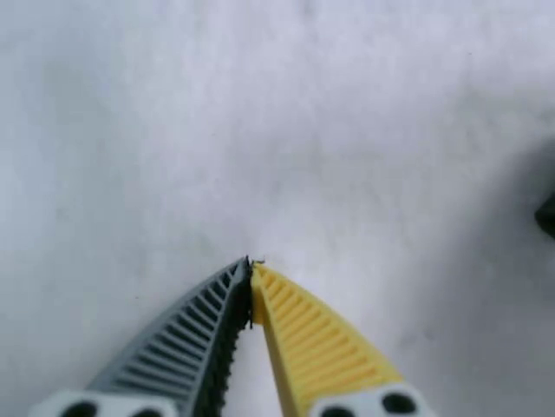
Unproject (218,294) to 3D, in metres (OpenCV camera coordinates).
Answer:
(-0.017, 0.024, 0.112)

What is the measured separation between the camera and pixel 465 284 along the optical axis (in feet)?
0.435

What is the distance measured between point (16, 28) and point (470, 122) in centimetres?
18.2

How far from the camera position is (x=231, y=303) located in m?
0.107

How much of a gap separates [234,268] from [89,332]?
0.062 metres

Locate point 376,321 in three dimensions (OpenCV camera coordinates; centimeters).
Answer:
(3.3, 3.8, 13.3)

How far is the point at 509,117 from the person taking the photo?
5.45 inches

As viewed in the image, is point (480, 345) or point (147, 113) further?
point (147, 113)

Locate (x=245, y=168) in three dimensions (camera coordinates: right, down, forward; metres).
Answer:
(-0.012, -0.015, 0.144)

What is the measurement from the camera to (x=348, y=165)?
141mm

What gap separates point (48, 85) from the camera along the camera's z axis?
0.508 feet

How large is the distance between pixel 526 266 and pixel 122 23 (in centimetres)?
17.4

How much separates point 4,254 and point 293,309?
11.6 cm

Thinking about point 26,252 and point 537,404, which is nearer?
point 537,404

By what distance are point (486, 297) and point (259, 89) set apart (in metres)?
0.108

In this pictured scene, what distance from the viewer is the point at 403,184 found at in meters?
0.139

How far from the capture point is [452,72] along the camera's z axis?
14.2cm

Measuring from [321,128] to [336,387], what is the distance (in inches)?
3.65

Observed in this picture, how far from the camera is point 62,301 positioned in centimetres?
14.3

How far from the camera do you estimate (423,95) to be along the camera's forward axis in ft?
0.466
